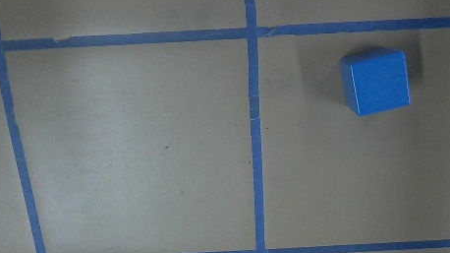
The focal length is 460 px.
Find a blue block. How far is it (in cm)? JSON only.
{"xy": [375, 74], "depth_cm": 40.7}
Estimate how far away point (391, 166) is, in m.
0.488
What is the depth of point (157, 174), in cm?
48.4
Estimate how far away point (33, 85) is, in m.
0.451
